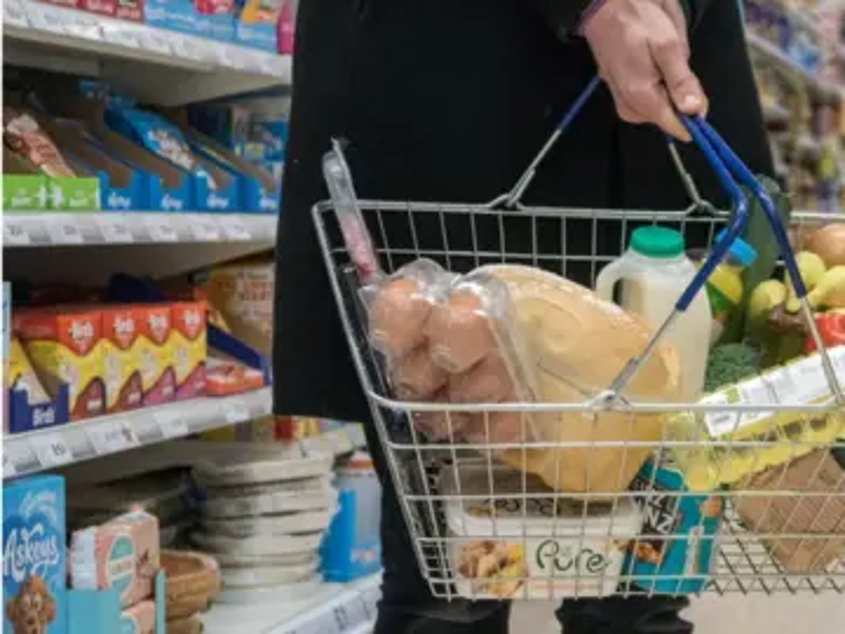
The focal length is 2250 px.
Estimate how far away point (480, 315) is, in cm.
152.3
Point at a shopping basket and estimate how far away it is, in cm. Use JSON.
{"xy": [658, 513], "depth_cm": 155.5}
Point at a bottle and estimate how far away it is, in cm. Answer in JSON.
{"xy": [803, 386], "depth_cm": 151.1}
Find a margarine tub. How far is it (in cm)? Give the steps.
Location: (531, 536)
Endpoints: (447, 520), (623, 555)
Size in pixels = sqrt((623 - 447)^2 + (555 - 520)^2) = 179 px
Actual size ≈ 12.4 cm
Depth = focal length * actual size / size in pixels = 2250 * 12.4 / 179 = 155.9 cm
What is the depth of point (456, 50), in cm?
194.0
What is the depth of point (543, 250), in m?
1.974
